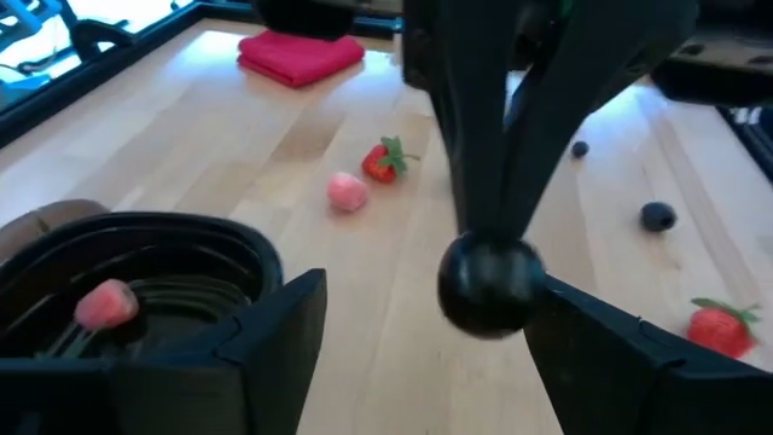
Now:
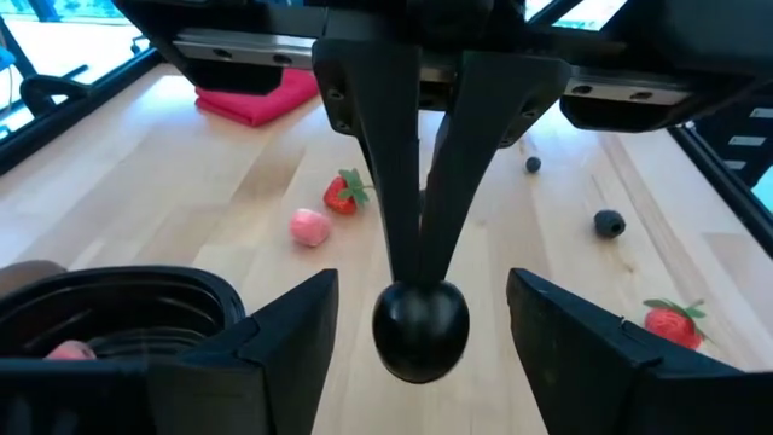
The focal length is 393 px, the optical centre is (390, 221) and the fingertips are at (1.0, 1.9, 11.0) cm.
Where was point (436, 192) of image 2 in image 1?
[520, 146]
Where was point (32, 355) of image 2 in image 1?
[74, 290]
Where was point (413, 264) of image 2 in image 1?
[492, 213]
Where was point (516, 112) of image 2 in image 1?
[621, 66]
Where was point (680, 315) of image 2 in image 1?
[733, 317]
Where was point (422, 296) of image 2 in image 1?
[495, 252]
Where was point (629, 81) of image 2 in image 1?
[751, 41]
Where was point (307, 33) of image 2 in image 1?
out of view
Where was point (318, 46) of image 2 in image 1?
out of view
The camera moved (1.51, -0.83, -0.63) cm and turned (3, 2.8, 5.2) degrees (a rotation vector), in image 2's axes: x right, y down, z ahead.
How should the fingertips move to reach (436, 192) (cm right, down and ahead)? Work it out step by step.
In image 1: (520, 146)
Lens distortion: small
With the camera's turn undone = (520, 146) rotated by (-3, -2.8, -5.2) degrees = (492, 158)
Parallax in x = 492 − 436 = 56 px
Pixels from centre = 492 − 390 = 102 px
Depth = (focal length × move right − pixels from centre × move ahead) / parallax = (393 × 1.51 − 102 × (-0.63)) / 56 = (593.43 − (-64.26)) / 56 = 657.69 / 56 = 11.7 cm
Right of the camera = (x − centre x) × depth / focal length = (436 − 390) × 11.7 / 393 = 1.4 cm
Down from the camera = (y − centre y) × depth / focal length = (192 − 221) × 11.7 / 393 = -0.9 cm
From the fingertips = (right, down, depth) − fingertips = (1.4, -0.9, 11.7) − (1.0, 1.9, 11.0) = (0.4, -2.8, 0.7) cm
Between the fingers? no
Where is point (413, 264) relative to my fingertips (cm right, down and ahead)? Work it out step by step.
In image 1: (492, 213)
Lens distortion: small
With the camera's turn undone = (492, 213) rotated by (-3, -2.8, -5.2) degrees = (472, 225)
Parallax in x = 472 − 413 = 59 px
Pixels from centre = 472 − 390 = 82 px
Depth = (focal length × move right − pixels from centre × move ahead) / parallax = (393 × 1.51 − 82 × (-0.63)) / 59 = (593.43 − (-51.66)) / 59 = 645.09 / 59 = 10.9 cm
Right of the camera = (x − centre x) × depth / focal length = (413 − 390) × 10.9 / 393 = 0.6 cm
Down from the camera = (y − centre y) × depth / focal length = (264 − 221) × 10.9 / 393 = 1.2 cm
From the fingertips = (right, down, depth) − fingertips = (0.6, 1.2, 10.9) − (1.0, 1.9, 11.0) = (-0.4, -0.7, -0.1) cm
Between the fingers? yes
